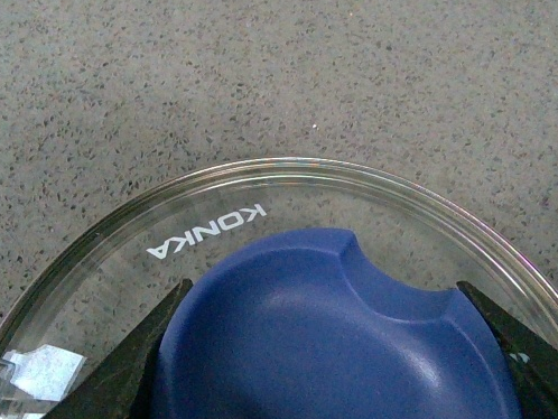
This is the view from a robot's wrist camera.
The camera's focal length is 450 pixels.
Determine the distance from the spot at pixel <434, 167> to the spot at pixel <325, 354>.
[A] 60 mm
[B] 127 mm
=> B
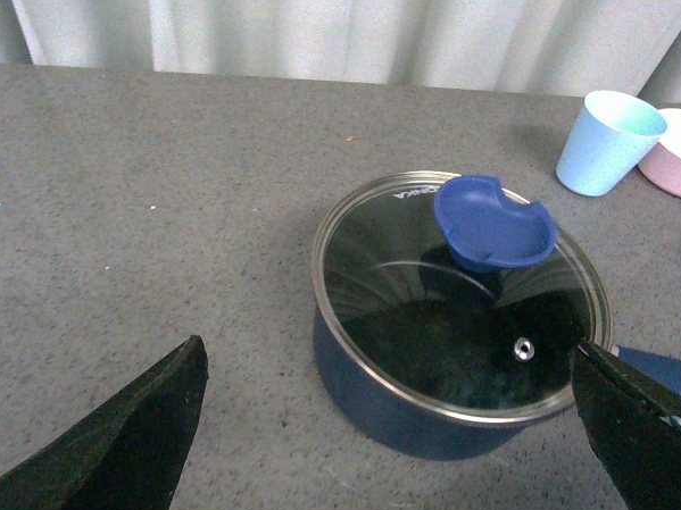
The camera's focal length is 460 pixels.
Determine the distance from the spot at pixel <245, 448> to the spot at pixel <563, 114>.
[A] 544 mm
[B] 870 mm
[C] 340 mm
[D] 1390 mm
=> A
